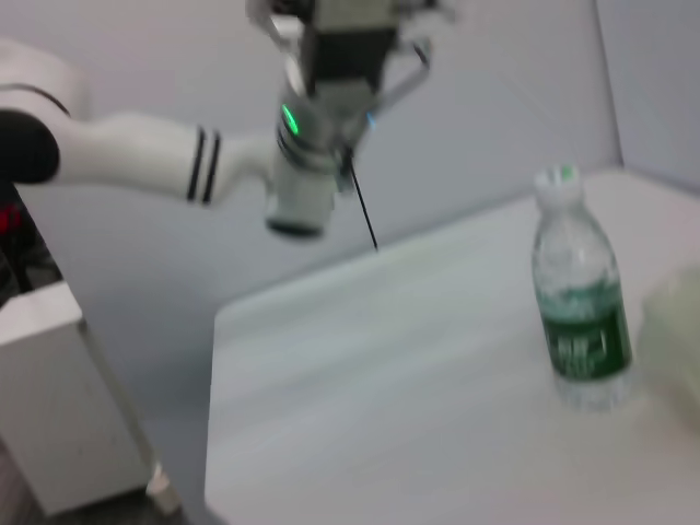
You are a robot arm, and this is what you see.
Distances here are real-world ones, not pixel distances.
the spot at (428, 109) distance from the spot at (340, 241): 0.21 meters
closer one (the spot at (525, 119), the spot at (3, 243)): the spot at (525, 119)
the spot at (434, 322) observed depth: 0.69 meters
